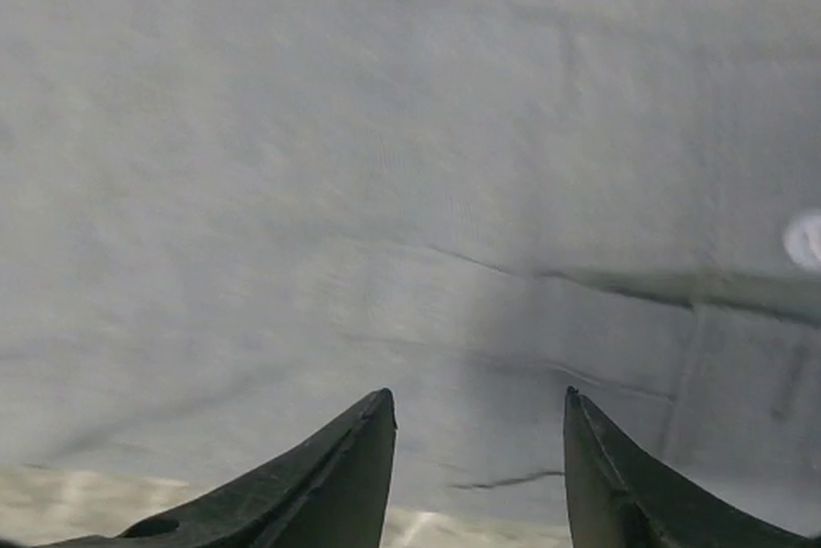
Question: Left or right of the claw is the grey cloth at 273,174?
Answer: Left

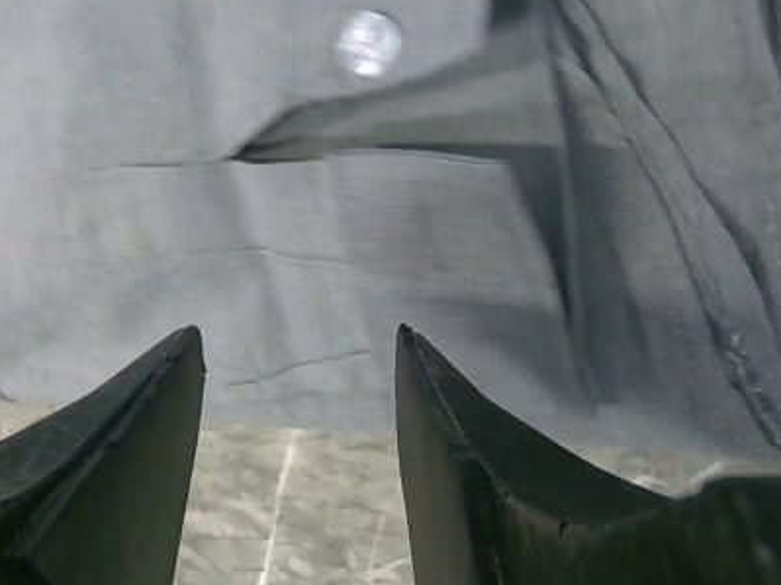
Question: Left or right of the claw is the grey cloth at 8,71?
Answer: Left

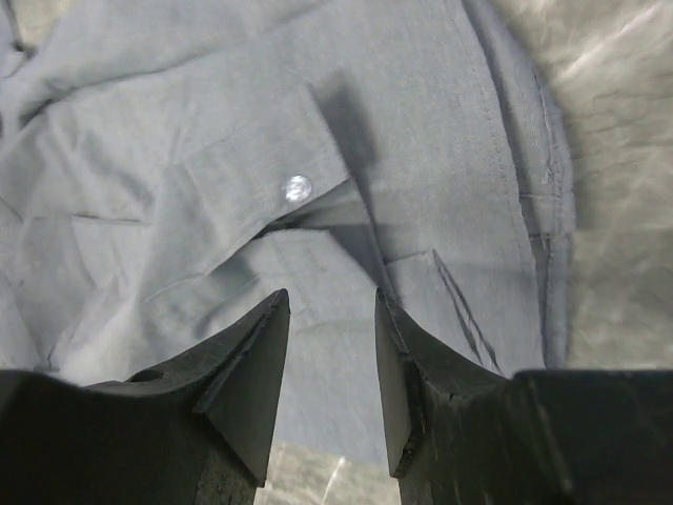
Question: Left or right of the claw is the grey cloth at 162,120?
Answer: Left

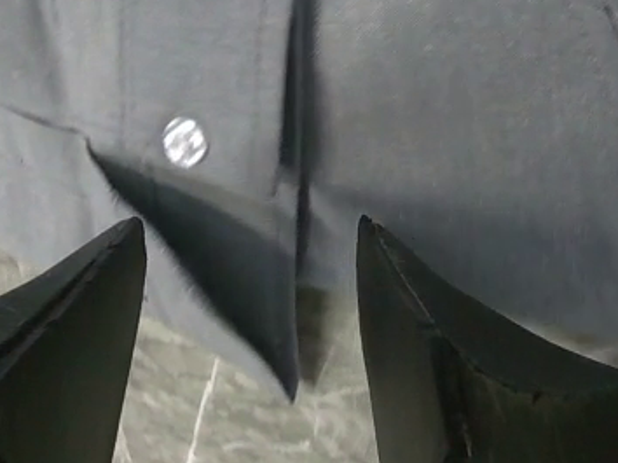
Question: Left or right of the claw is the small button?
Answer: Left

